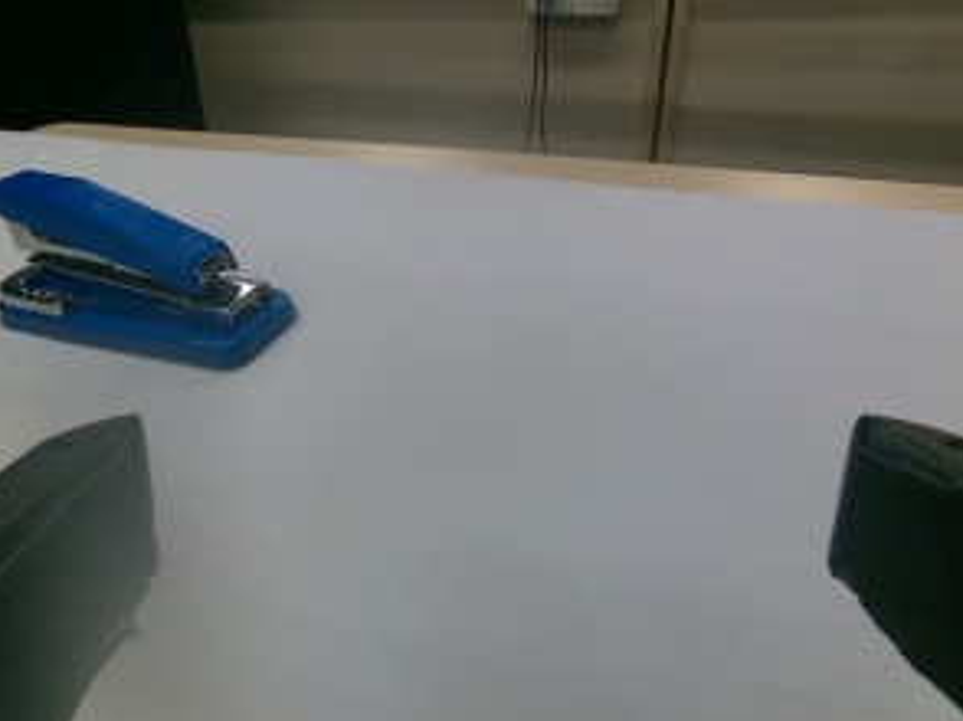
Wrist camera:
Looking through the camera, the blue stapler near (129, 286) is about 286 millimeters away.
The true width of the blue stapler near (129, 286) is 58 millimeters.
